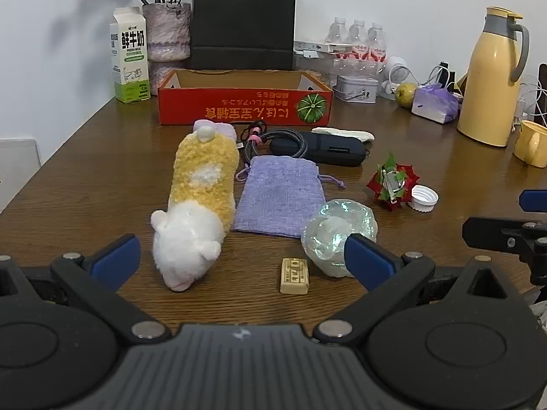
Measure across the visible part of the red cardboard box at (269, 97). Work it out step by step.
True span ≈ 32.6 cm
Edges: (157, 96), (332, 99)
Apparent span = sqrt((332 - 157)^2 + (99 - 96)^2) = 175 px
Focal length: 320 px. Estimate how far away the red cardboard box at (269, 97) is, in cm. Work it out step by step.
Distance = focal length * true span / apparent span = 320 * 32.6 / 175 = 59.6 cm
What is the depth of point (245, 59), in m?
0.772
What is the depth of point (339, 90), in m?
0.827
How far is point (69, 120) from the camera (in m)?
0.912
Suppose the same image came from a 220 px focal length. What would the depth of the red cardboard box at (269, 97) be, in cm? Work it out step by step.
Distance = focal length * true span / apparent span = 220 * 32.6 / 175 = 41.0 cm
